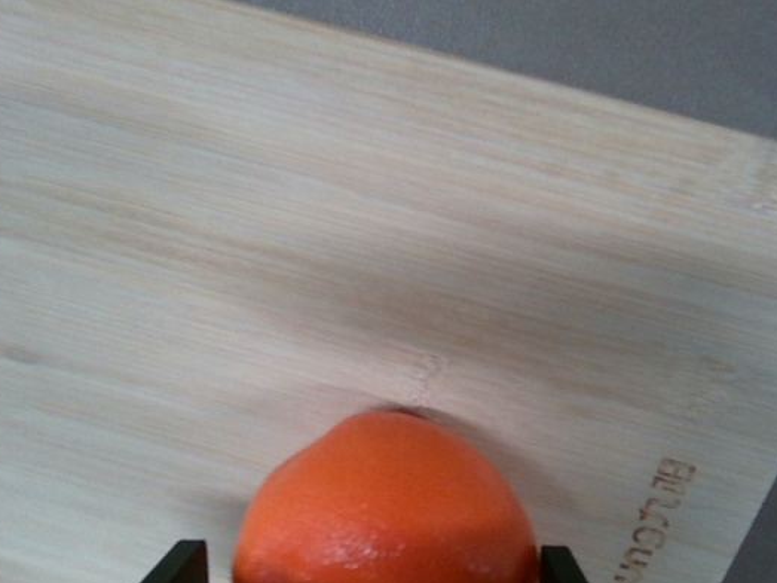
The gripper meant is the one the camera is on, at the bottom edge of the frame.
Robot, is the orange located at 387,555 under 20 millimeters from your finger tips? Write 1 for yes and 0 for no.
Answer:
0
